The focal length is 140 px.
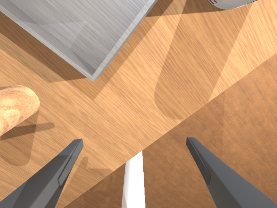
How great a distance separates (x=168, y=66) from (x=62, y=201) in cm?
30.1

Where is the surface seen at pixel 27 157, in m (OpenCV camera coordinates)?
(-0.174, 0.084, 0.222)

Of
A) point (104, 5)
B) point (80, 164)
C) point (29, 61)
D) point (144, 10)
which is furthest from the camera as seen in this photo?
point (80, 164)

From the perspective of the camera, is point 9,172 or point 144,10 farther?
point 9,172

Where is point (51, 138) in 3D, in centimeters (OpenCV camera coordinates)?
(-12.8, 5.0, 20.9)

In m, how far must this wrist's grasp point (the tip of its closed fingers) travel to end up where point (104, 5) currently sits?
0.138

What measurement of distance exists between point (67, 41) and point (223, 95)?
1073 mm

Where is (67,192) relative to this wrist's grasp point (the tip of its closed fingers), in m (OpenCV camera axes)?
(-0.124, 0.126, 0.133)

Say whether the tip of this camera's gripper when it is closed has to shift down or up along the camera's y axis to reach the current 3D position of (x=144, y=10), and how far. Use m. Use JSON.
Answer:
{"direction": "up", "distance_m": 0.113}

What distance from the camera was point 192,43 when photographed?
162mm

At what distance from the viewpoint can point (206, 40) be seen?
161 mm

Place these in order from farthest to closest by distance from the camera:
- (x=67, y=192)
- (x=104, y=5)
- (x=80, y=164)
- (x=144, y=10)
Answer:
(x=67, y=192)
(x=80, y=164)
(x=104, y=5)
(x=144, y=10)

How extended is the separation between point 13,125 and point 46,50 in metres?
0.089

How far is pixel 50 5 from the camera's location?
144 mm

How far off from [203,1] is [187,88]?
0.305 ft

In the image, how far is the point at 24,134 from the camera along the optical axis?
206mm

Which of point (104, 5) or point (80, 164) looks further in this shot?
point (80, 164)

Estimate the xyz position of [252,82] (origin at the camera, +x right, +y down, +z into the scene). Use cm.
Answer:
(77.2, -14.5, 96.0)

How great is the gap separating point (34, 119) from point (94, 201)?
1.560m

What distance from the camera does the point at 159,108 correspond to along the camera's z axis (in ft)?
0.632

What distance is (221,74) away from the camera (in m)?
0.176

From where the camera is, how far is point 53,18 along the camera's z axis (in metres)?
0.148

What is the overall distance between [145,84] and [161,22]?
7.1cm

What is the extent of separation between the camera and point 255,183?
4.372ft

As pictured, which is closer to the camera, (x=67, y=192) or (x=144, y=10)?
(x=144, y=10)

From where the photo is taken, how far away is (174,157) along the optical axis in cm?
119.9

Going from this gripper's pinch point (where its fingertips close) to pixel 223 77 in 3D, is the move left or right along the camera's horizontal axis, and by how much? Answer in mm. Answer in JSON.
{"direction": "right", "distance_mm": 110}
